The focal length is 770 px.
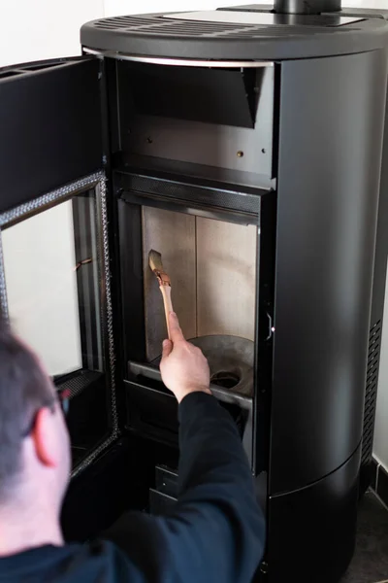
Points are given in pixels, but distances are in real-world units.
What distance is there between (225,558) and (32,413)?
0.94 ft

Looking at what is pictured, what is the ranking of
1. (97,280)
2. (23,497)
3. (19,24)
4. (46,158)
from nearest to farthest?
(23,497) < (46,158) < (97,280) < (19,24)

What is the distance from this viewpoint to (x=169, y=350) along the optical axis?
48.6 inches

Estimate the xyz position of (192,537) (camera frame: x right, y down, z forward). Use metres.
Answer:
(0.00, 0.27, 0.84)

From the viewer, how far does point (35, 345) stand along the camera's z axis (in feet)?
4.46

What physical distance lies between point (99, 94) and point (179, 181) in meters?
0.18

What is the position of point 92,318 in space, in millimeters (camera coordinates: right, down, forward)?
(-182, 48, 1383)

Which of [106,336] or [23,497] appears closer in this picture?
[23,497]

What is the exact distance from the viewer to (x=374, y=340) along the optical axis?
60.5 inches

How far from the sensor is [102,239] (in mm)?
1309

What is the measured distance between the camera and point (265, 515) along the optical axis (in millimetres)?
1345

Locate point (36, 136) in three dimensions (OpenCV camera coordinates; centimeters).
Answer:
(-22, -21, 106)

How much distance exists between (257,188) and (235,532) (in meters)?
0.50

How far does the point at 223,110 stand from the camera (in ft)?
3.73

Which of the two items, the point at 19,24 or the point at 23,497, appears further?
the point at 19,24

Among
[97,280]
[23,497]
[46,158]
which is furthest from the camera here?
[97,280]

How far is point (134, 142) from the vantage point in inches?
49.6

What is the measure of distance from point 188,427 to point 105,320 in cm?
39

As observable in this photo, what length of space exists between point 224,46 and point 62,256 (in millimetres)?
525

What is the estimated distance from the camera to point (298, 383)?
125cm

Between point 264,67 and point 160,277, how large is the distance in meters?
0.42

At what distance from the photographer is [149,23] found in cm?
125

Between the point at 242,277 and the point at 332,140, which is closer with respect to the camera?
the point at 332,140
